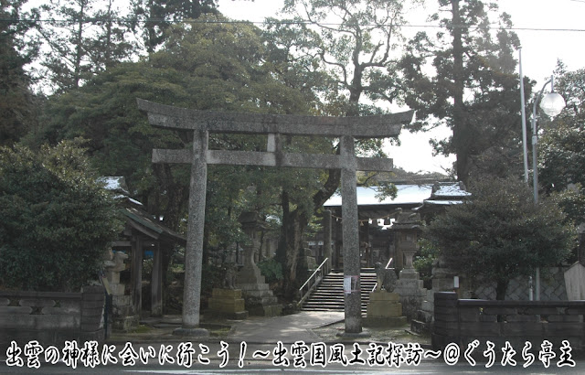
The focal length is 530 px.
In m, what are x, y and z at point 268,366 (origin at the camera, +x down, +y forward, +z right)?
(3.49, 10.28, -0.47)

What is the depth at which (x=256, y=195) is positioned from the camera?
23.4 m

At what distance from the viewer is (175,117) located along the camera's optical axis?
14.1 m

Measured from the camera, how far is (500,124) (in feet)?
90.0

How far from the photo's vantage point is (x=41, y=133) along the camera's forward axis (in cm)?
2238

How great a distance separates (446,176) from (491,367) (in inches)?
1252

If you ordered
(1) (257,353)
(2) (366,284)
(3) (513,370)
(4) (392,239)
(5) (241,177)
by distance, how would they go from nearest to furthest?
1. (3) (513,370)
2. (1) (257,353)
3. (5) (241,177)
4. (2) (366,284)
5. (4) (392,239)

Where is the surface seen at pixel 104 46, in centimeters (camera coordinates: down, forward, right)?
(-813, 3028, -1081)

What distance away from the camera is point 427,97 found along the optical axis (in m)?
28.1

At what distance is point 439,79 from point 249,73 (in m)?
11.5

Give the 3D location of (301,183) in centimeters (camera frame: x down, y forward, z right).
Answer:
(-16, 2058, 34)

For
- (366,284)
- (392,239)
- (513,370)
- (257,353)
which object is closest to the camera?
(513,370)

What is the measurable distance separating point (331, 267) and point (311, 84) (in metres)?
13.4

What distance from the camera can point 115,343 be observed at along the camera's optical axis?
12.4 meters

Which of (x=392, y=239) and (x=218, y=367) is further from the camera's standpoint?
(x=392, y=239)

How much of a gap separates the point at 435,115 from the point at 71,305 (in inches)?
888

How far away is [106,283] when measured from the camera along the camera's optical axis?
1490 centimetres

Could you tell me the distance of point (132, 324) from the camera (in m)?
15.8

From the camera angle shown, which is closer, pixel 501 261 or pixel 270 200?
pixel 501 261

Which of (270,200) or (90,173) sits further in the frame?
(270,200)

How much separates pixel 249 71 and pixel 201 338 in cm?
1287

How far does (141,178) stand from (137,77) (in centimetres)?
430

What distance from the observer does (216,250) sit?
27.2 metres
